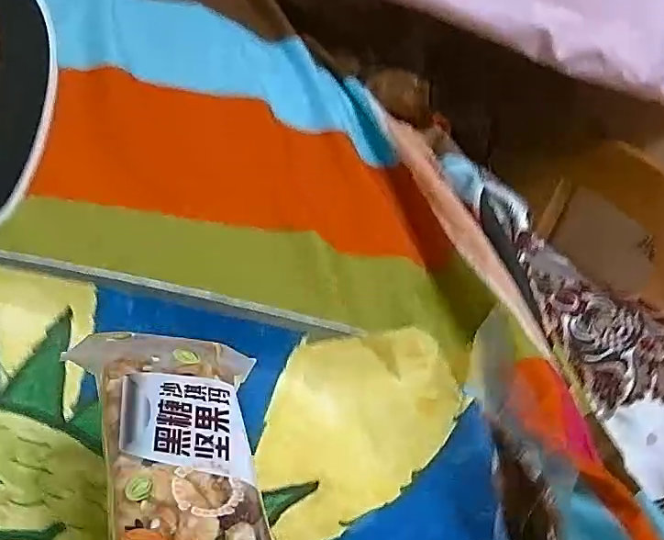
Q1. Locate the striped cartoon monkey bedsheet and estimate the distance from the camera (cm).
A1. (155, 133), 37.3 cm

